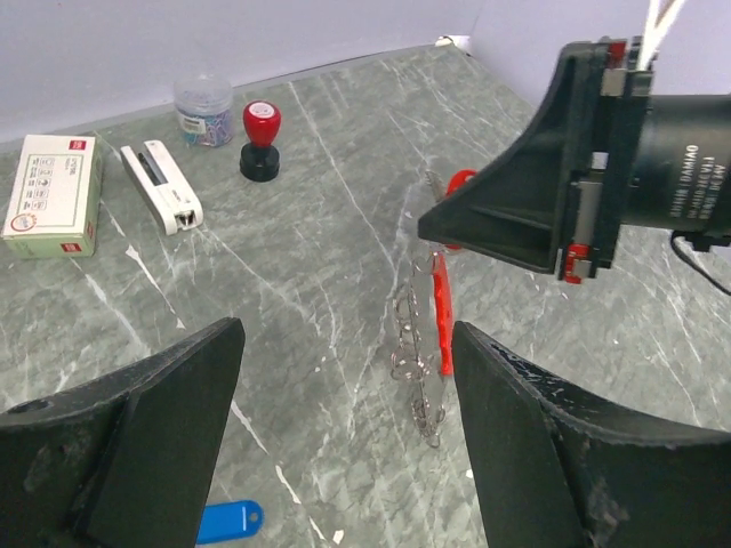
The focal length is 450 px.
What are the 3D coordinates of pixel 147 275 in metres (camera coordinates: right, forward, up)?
(-0.185, 0.380, 0.001)

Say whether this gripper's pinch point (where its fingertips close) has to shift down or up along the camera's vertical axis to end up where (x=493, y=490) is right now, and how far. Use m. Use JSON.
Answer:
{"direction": "down", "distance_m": 0.030}

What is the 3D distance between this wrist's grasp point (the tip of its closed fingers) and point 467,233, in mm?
119

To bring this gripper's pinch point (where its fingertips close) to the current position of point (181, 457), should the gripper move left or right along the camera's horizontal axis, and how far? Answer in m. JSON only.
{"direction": "left", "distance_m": 0.043}

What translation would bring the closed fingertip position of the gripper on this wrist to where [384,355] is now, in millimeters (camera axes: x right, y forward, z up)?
(16, 238, -49)

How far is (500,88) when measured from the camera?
696 millimetres

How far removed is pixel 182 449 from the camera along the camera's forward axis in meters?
0.102

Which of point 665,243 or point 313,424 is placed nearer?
point 313,424

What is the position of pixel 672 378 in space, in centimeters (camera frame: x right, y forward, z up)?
(30.9, 44.4, -10.2)

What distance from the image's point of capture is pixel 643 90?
0.514ft

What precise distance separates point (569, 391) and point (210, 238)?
37.9cm

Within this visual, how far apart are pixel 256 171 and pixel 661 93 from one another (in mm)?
553

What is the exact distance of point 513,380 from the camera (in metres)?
0.094

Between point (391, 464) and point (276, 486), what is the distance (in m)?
0.086

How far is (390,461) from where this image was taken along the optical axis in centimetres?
33.8

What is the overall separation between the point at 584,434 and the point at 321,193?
439mm

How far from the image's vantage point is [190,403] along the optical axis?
10.5cm

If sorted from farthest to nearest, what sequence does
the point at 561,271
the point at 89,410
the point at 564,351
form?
1. the point at 564,351
2. the point at 561,271
3. the point at 89,410

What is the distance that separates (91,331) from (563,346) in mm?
418

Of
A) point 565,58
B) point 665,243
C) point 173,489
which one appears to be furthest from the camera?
point 665,243

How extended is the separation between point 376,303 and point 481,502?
0.307m

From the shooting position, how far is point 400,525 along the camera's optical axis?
0.314m

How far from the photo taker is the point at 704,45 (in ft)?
1.801

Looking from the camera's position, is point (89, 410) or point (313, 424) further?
point (313, 424)

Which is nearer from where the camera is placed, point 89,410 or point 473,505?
point 89,410

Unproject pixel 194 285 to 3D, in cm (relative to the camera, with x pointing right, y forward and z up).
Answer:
(-14.6, 38.5, -0.8)

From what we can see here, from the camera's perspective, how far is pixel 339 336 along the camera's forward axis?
389 millimetres
